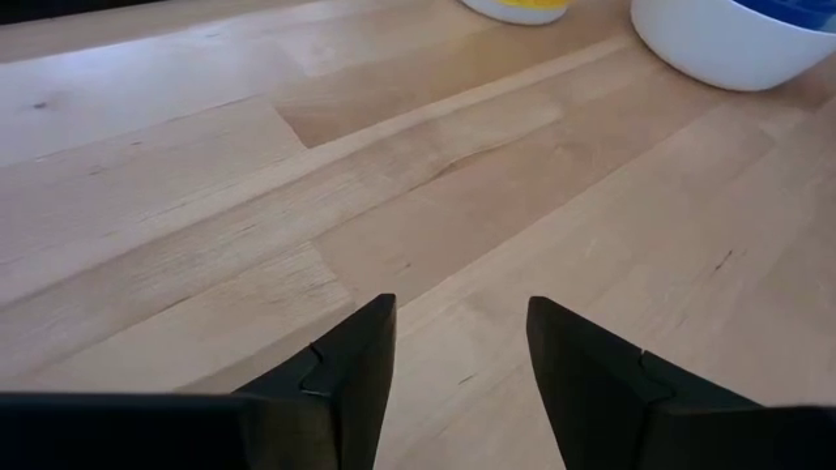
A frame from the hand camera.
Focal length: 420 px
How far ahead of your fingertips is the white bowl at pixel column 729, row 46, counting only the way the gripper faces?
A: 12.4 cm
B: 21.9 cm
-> B
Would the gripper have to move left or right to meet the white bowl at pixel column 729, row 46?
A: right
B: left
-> A
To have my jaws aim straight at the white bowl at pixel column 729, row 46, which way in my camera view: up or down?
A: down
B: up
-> B
